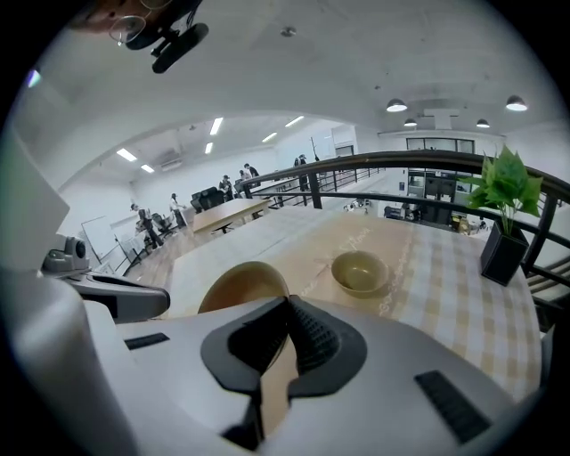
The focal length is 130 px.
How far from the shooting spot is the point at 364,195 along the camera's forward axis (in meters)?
0.719

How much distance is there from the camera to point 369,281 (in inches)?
9.83

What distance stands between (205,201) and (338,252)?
2.979 metres

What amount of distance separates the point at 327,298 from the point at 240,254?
0.359 meters

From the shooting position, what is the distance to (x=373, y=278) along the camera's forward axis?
24.8 cm

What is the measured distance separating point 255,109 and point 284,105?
0.643 metres

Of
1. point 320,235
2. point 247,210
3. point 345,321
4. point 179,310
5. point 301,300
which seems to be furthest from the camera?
point 247,210

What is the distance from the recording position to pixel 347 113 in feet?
9.716

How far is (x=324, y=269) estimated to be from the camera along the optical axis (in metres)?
0.332

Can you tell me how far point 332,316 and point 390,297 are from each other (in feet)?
0.763

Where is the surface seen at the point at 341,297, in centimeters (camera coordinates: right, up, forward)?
(10.8, -14.0, 24.8)

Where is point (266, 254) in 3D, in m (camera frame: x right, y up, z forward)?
(-0.076, -0.088, 0.455)

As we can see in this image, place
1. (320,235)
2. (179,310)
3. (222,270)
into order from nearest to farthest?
1. (179,310)
2. (222,270)
3. (320,235)

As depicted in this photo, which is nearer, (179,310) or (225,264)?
(179,310)

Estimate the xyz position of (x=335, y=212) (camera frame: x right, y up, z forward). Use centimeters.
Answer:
(23.2, 8.2, 64.7)

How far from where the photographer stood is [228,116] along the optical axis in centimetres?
164.3

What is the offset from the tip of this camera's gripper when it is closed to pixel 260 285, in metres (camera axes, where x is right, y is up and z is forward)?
(-0.025, -0.011, 0.038)

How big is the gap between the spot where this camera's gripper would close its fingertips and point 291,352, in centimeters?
16.3

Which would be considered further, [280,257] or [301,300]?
[280,257]

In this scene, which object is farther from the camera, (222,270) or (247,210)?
(247,210)

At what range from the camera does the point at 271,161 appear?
16.868 ft

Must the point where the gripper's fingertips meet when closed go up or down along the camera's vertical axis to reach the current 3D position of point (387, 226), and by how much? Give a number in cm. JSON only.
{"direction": "up", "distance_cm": 6.1}

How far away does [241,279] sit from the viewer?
148 millimetres

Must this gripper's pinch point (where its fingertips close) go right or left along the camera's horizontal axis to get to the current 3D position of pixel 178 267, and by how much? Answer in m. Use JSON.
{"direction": "left", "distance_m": 0.500}

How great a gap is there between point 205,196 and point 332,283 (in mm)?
3016

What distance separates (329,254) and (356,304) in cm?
17.3

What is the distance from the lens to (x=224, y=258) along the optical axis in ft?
1.602
